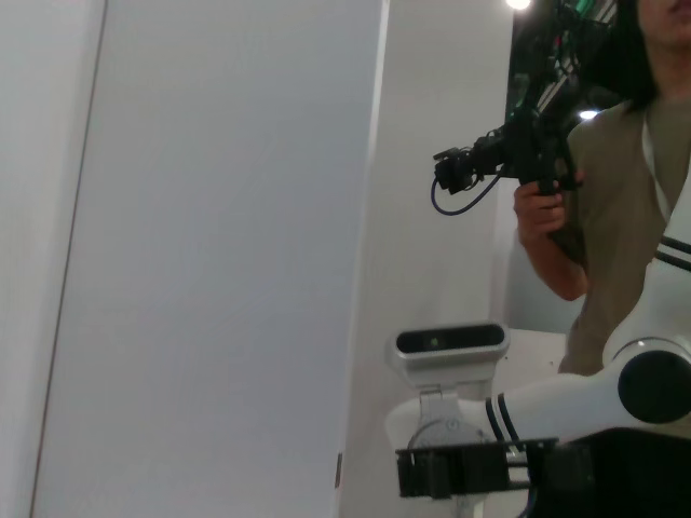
From the lens, the spot at <127, 108> is about 34.0 in away.
The depth of the spot at <424, 99> is 69.1 in.
The spot at <236, 62> is at a depth of 34.3 in.
The distance between the lens and the spot at <117, 353> is 32.5 in.
Relative to the camera, the spot at <105, 305> sits at a depth of 32.8 in.
Seen from the camera, the spot at <197, 393> lies at a depth of 32.1 in.
